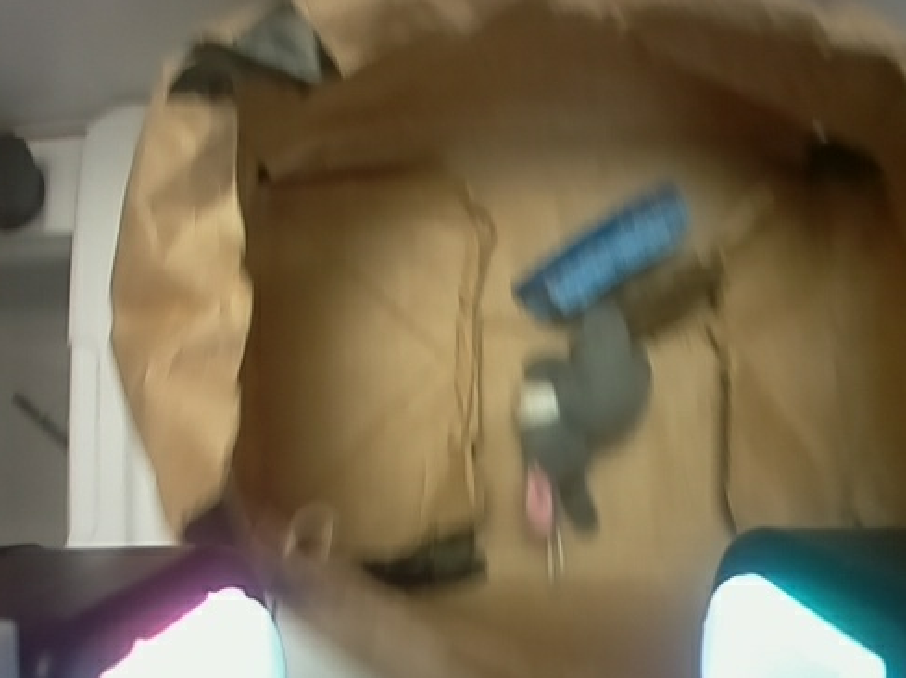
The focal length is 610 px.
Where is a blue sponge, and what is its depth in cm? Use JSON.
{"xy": [601, 254], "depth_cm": 23.3}
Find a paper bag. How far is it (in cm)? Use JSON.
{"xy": [165, 288], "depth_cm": 15.5}
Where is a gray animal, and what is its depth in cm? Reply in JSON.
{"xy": [590, 404], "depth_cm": 22.0}
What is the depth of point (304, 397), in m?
0.247
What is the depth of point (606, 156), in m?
0.253
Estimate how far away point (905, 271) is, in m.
0.220
